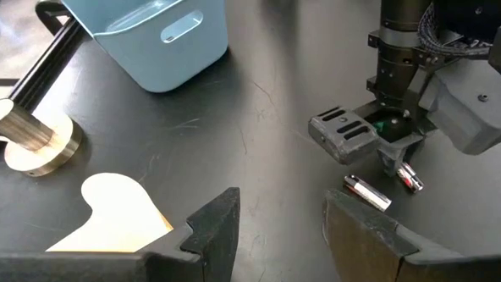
To center on the blue bin at (162, 36), the arm must translate left.
The gap from the gripper tips to the black-and-copper Duracell battery at (354, 183) is around 22.1 centimeters.
Looking through the wrist camera, the vertical separation between the gripper's forward line and the blue bin at (162, 36) is 8.1 centimeters up.
